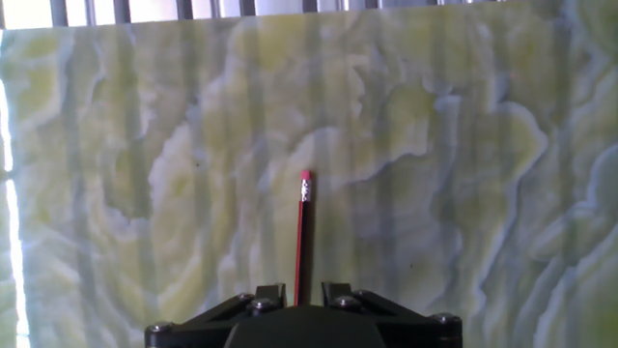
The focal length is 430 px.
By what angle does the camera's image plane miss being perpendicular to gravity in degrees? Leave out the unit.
3
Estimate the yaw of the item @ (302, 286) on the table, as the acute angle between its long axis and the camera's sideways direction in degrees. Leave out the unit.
90
